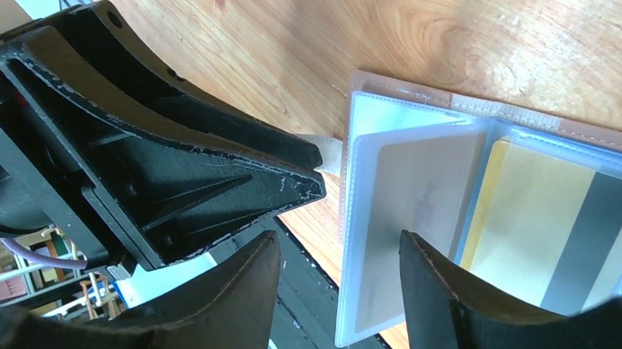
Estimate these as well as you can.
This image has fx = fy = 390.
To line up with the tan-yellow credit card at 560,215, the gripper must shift right.
